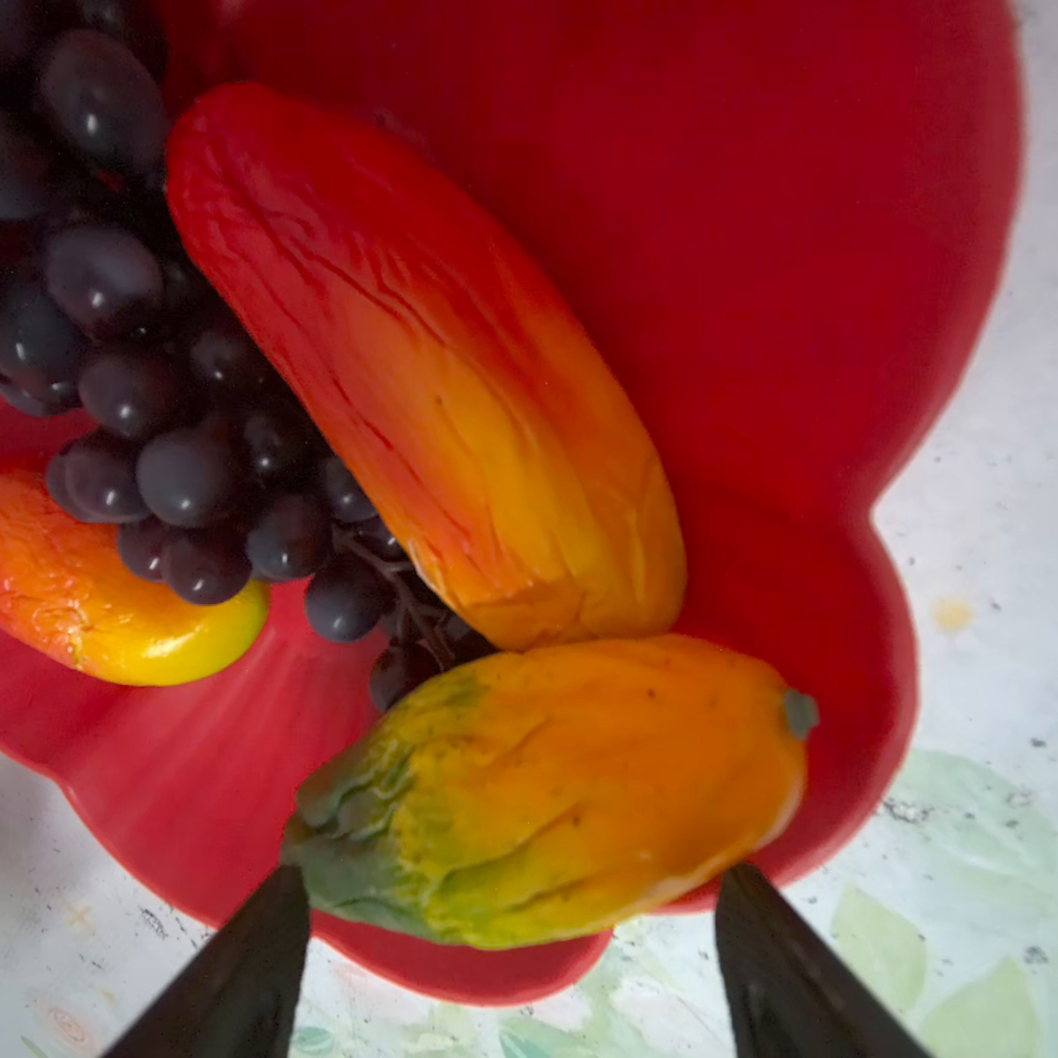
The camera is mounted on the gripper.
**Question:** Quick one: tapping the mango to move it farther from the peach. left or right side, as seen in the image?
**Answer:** left

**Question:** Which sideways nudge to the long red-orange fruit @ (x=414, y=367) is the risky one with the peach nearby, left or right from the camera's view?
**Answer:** left

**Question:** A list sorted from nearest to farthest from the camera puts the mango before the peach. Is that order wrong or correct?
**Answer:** correct

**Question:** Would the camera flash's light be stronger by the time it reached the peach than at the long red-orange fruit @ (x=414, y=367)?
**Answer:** no

